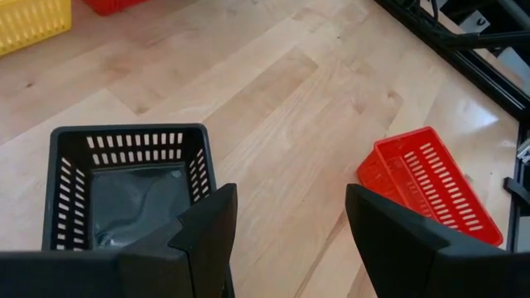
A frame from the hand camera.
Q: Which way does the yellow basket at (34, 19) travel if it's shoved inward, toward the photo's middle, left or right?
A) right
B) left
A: A
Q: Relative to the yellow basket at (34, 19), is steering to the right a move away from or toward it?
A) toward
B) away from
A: B
